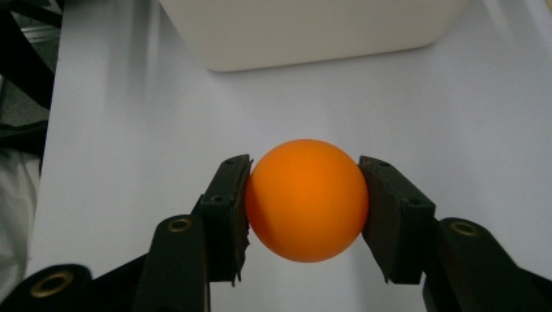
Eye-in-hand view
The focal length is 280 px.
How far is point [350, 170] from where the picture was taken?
About 0.075 m
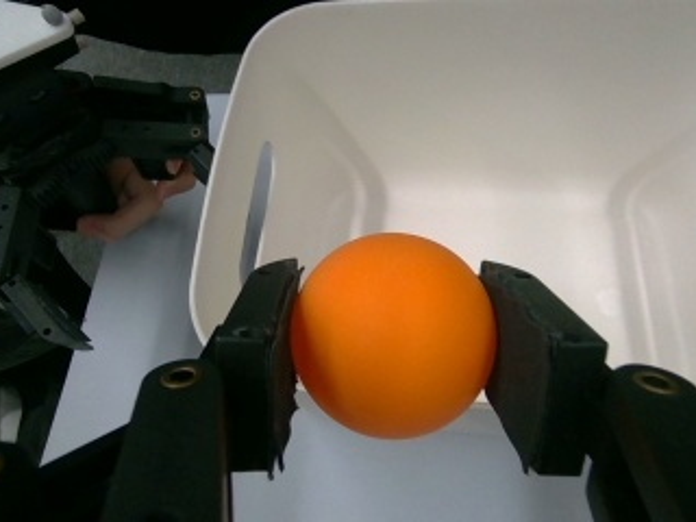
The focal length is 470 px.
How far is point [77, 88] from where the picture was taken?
About 0.223 m
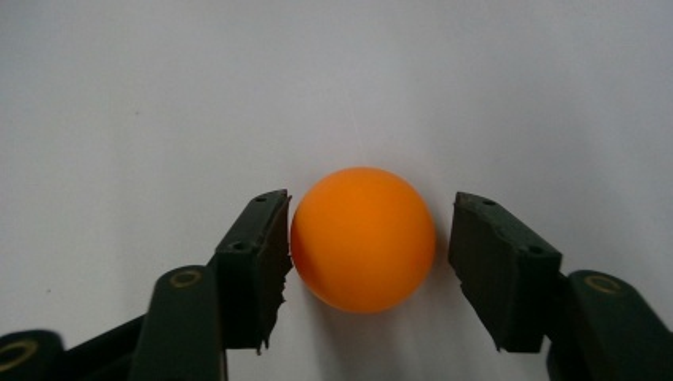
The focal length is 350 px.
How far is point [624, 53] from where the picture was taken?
About 0.129 m
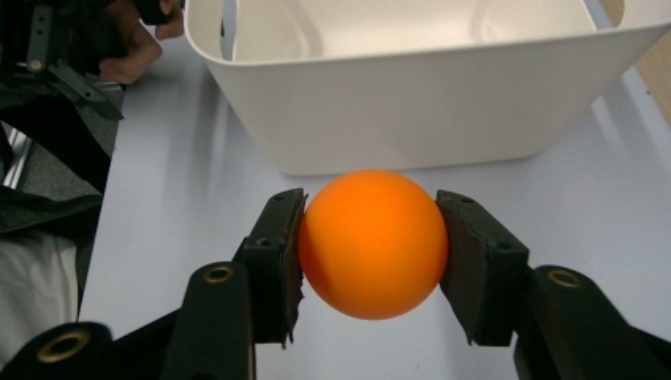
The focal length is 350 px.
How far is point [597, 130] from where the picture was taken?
About 0.300 m
